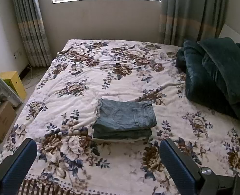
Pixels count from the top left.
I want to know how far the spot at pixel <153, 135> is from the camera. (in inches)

I'd say 33.0 in.

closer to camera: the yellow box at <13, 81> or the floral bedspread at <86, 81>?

The floral bedspread is closest.

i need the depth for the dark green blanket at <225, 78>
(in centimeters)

About 88.1 cm.

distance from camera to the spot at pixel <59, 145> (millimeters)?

I'd estimate 745 mm.

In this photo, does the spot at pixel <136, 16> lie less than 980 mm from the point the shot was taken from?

no

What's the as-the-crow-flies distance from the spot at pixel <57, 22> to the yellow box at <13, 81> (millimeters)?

Close to 971 mm.

